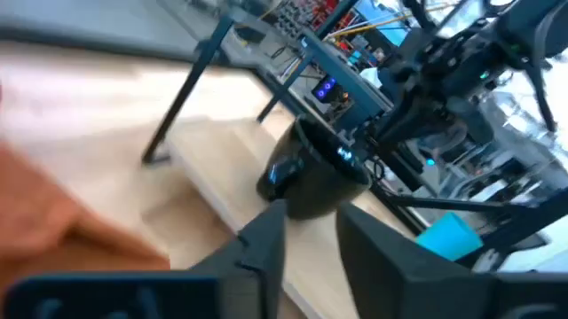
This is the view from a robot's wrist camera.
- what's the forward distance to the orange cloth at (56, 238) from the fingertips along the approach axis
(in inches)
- Roughly 2.3 in.
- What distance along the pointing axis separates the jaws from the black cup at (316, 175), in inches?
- Roughly 6.9 in.
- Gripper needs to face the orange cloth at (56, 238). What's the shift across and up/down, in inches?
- 6.3 in left; 2.1 in down.
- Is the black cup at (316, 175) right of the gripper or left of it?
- Right.
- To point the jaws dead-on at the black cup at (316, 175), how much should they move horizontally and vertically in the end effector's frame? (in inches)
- 0.8 in right; 2.3 in down.
